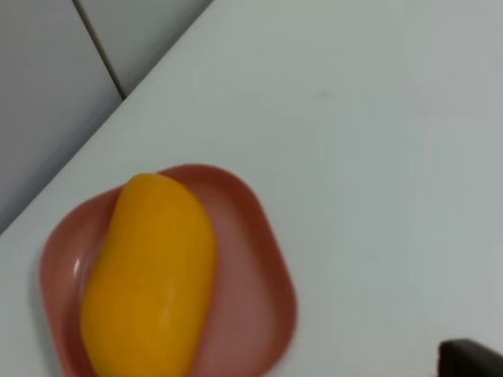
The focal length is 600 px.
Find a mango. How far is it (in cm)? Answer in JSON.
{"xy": [146, 305], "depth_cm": 31.6}
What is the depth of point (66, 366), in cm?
34.9
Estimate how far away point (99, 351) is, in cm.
31.5
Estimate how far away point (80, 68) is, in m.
0.42
